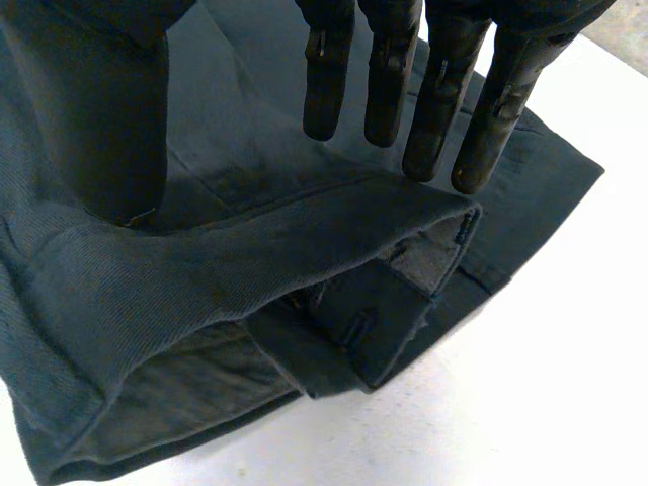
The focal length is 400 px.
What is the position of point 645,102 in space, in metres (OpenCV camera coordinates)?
(0.373, -0.157, 0.454)

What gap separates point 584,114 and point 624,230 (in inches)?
5.94

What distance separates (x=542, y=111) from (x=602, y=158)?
67 mm

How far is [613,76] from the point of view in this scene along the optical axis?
0.477m

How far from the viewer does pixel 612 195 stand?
1.036 feet

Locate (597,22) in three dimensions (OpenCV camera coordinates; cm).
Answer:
(37.0, -29.0, 52.8)

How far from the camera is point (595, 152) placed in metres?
0.350

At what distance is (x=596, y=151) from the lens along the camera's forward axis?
0.352 m

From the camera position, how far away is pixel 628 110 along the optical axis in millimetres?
426

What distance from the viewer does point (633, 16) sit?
19.68 inches

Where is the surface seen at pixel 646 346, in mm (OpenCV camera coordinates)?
(213, 70, 259)

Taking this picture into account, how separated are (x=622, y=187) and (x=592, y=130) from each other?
0.253ft

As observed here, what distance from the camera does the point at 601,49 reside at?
0.531 metres

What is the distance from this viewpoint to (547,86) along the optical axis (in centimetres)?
40.6

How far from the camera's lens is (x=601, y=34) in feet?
1.738
